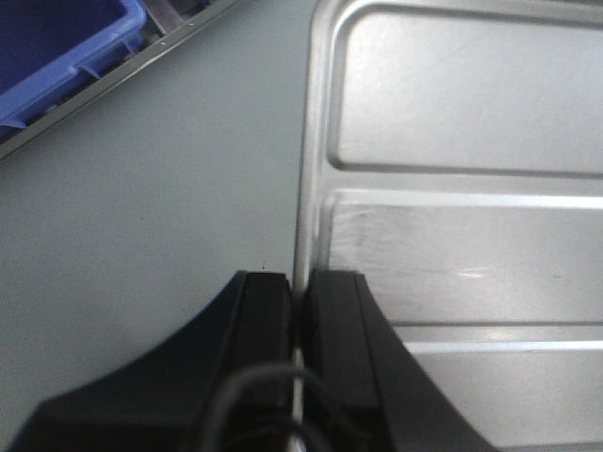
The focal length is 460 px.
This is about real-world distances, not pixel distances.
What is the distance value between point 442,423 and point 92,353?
0.98 metres

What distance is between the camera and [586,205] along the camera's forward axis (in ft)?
0.43

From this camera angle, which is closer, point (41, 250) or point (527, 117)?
point (527, 117)

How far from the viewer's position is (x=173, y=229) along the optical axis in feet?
3.03

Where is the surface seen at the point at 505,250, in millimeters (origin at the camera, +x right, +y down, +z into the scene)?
(60, 12, 132)

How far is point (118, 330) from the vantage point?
0.92 metres

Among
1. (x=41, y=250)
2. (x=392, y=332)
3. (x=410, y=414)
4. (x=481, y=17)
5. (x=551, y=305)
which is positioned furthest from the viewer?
(x=41, y=250)

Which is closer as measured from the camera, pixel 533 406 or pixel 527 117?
pixel 527 117

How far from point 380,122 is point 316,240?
3.3 cm

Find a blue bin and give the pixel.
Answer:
(57, 57)

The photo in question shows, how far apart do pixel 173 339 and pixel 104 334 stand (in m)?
0.93

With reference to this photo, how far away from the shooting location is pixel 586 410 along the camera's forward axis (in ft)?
0.52

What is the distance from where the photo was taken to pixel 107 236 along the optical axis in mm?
915

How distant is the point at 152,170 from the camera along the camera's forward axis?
92.1cm

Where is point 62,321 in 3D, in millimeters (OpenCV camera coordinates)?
(-443, 223, 912)

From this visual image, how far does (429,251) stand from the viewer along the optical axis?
129mm

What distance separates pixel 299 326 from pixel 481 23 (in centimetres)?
8.4

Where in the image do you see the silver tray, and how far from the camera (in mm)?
(471,112), 118 mm

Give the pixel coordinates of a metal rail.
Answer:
(141, 64)

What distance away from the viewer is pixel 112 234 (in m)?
0.92
